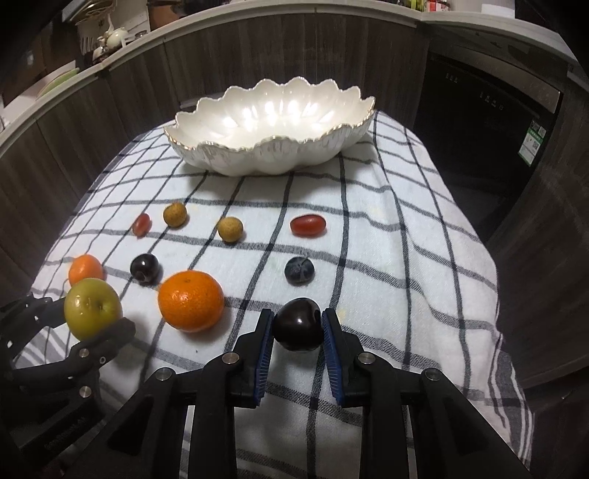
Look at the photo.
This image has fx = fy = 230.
Guess how far pixel (182, 186) is from the lens. Answer in centimeters.
Answer:
25.6 cm.
Locate a dark plum and estimate the distance from the camera (centimeters).
Answer:
(297, 325), 10.4 cm
Locate the white scalloped bowl with one point.
Answer:
(272, 156)
